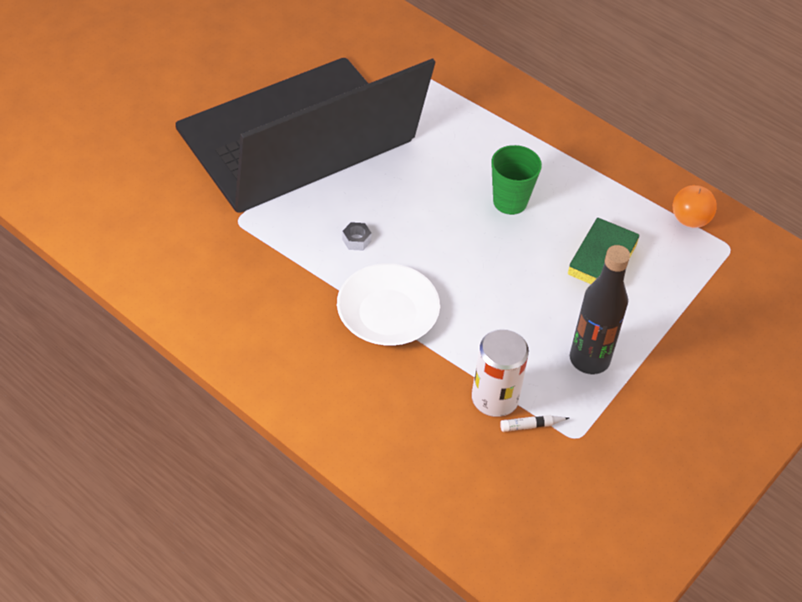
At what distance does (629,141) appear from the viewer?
7.129 feet

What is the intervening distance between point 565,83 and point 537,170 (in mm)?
1624

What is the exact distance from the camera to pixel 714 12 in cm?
379.1

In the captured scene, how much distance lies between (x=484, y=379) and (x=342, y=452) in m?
0.215

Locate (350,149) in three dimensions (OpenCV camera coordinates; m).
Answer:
(-0.078, -0.235, 2.057)

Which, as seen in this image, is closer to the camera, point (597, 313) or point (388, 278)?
point (597, 313)

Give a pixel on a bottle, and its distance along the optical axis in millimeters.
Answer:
(601, 315), 1777 millimeters

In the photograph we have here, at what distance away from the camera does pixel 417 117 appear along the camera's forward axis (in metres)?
2.089

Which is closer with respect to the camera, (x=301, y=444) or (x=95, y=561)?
(x=301, y=444)

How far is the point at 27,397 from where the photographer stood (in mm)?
2892

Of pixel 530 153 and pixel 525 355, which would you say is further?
pixel 530 153

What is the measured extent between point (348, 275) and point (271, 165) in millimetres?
199

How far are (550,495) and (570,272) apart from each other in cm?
37.8

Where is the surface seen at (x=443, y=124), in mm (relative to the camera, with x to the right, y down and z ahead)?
(69, -288, 2176)

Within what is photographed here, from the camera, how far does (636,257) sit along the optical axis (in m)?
2.021

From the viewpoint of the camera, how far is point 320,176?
2.080 metres

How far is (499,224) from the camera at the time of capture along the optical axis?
2050mm

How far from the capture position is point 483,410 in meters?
1.828

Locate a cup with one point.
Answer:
(514, 177)
